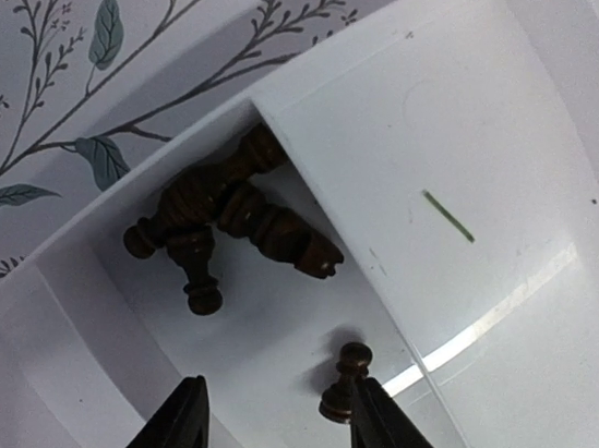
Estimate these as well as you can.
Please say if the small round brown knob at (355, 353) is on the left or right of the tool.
Right
